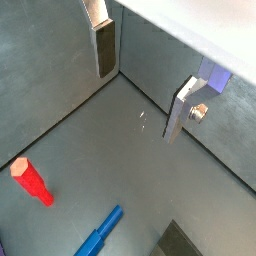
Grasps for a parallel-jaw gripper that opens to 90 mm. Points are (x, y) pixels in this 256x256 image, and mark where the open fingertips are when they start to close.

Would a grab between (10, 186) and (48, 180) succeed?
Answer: Yes

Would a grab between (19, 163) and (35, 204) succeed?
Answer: Yes

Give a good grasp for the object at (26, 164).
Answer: [[16, 196], [43, 163]]

